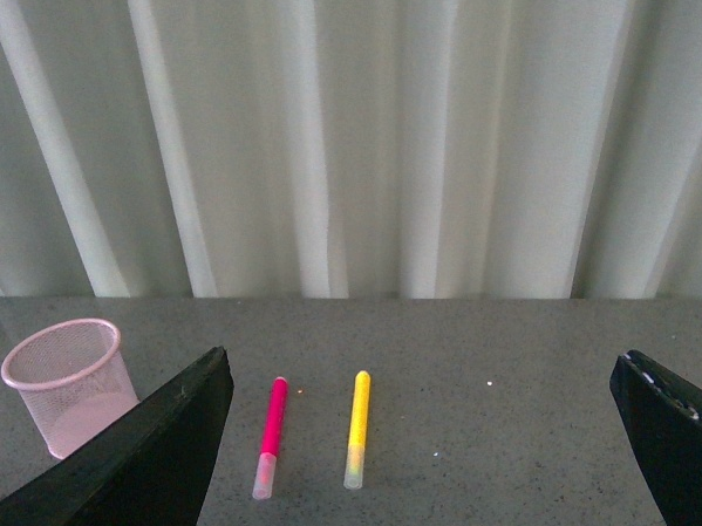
Compared with the cup near (63, 349), which side edge of the frame is the pink pen near (272, 437) farther from, left or right?

left

Turn this photo 90° to the right: does the pink pen near (272, 437) end up above or below the cup near (63, 349)?

below

